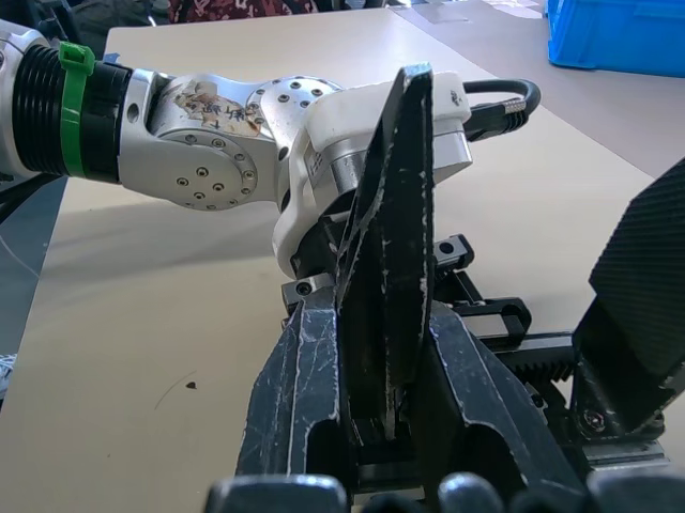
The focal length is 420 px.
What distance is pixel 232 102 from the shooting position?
7.83 inches

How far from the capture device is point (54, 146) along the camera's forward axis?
0.184 meters

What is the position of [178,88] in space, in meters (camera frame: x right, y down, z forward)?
(-0.079, -0.080, 0.197)

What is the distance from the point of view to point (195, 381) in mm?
173

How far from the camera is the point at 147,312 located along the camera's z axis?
0.661 ft

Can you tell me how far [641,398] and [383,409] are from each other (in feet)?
0.186

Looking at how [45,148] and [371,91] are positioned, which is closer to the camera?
[371,91]

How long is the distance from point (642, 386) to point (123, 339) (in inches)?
7.59

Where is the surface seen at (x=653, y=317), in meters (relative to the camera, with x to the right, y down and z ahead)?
(0.063, 0.012, 0.084)

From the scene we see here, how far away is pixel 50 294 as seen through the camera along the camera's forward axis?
0.695ft

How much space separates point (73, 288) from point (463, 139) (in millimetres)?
204

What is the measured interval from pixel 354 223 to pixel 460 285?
83mm

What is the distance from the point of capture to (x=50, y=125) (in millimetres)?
179

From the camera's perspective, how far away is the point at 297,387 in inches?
2.46

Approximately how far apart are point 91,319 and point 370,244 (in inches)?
7.26

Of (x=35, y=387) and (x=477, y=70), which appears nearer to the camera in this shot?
(x=35, y=387)

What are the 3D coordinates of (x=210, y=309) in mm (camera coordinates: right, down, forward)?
(-65, 26, 203)

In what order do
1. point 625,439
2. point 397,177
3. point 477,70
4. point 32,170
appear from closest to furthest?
1. point 397,177
2. point 625,439
3. point 32,170
4. point 477,70

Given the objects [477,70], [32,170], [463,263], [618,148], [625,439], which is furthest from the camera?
[477,70]

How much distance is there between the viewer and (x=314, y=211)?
0.476 ft

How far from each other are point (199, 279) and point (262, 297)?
3.8cm

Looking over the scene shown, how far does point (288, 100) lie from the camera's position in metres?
0.197

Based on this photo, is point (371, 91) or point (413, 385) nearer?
point (413, 385)
